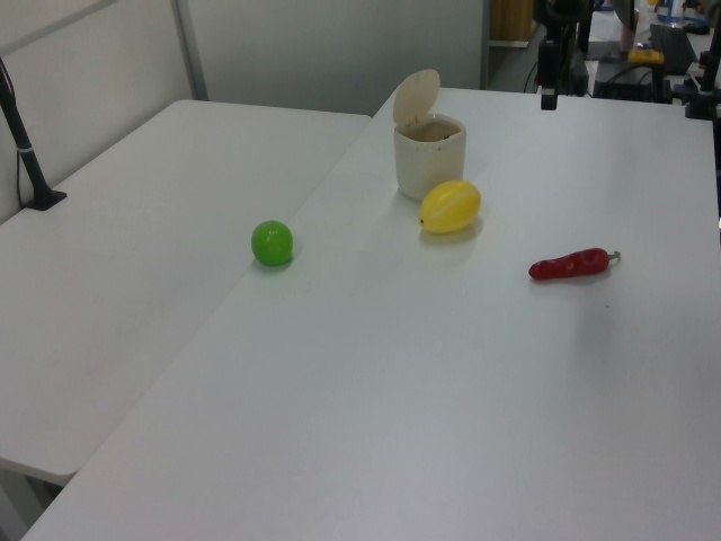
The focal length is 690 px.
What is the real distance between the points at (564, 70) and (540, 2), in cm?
14.5
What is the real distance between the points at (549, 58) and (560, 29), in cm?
3.9
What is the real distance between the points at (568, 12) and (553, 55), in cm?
5.8
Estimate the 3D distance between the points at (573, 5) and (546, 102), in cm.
13.1
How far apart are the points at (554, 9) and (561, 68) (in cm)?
7.9
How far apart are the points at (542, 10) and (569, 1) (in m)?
0.036
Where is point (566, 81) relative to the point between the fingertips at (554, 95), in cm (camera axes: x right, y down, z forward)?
2.4, -2.7, 2.6
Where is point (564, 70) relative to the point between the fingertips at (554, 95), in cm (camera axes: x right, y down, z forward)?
2.0, -4.1, 1.6
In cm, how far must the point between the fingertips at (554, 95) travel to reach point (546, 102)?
5.6
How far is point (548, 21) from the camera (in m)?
0.922
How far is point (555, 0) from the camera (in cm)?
90.0
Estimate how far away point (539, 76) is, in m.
0.933
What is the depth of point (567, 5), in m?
0.901
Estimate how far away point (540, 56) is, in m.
0.920
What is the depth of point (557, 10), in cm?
90.8
